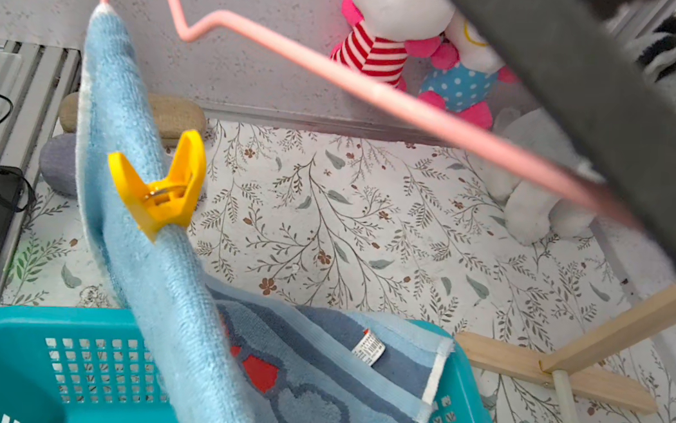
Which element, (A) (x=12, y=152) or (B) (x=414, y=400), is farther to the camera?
(A) (x=12, y=152)

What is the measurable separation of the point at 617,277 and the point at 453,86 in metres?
0.310

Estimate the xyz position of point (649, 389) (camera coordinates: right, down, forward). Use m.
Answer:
(0.332, 0.185, 0.521)

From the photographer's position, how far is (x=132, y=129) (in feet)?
0.494

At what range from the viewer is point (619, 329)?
40.7cm

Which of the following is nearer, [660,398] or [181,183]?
[181,183]

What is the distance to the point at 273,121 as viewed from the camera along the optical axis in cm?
64.3

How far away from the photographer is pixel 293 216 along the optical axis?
1.668ft

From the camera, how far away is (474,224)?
0.596 m

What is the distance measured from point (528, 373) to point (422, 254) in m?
0.158

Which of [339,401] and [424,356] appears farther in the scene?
[424,356]

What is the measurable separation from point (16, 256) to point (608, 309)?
667 millimetres

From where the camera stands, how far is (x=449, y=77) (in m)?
0.620

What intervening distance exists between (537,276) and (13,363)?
55.9 cm

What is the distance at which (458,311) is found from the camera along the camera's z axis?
502mm

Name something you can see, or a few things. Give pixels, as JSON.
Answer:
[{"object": "light blue towel", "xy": [172, 292]}, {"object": "pink hanger", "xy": [320, 59]}]

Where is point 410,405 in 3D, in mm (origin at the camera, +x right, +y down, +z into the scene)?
(54, 142, 340)

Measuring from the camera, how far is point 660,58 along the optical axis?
47.0 cm
